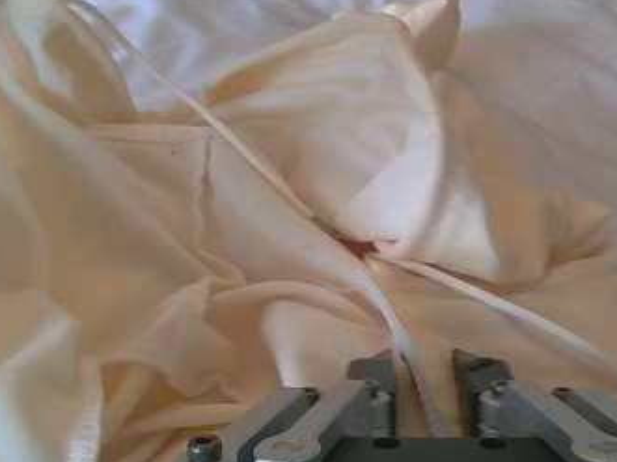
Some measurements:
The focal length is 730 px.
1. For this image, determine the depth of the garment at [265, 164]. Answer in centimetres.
~31.6 cm
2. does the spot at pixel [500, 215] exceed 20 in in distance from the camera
no
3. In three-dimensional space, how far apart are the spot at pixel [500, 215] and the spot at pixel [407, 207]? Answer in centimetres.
~5.5 cm
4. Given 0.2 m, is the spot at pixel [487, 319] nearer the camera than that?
no
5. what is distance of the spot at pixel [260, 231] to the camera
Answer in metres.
~0.298 m
